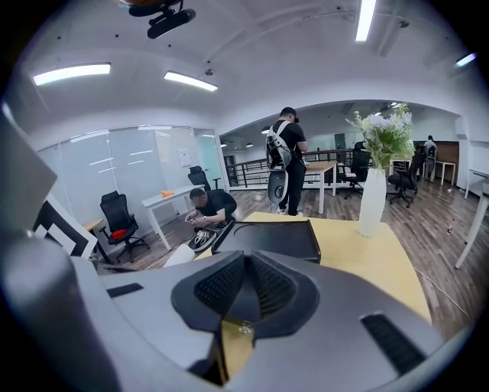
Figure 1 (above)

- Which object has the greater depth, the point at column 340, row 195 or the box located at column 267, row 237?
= point at column 340, row 195
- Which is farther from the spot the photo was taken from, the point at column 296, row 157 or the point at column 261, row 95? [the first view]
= point at column 261, row 95
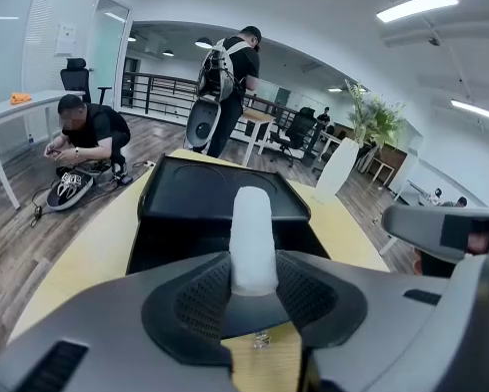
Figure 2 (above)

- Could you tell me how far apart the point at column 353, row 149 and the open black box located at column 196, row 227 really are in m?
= 0.4
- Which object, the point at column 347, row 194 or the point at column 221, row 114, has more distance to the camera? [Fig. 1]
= point at column 221, row 114
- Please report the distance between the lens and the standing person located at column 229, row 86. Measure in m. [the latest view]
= 1.0
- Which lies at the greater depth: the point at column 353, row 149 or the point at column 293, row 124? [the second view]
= point at column 293, row 124
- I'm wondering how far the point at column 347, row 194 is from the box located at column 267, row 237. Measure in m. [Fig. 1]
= 2.7
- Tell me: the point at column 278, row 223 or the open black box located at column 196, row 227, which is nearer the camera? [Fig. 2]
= open black box located at column 196, row 227
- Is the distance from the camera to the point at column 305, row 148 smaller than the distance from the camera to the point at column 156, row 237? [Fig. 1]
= yes
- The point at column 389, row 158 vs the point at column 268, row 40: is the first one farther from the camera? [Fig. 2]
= yes
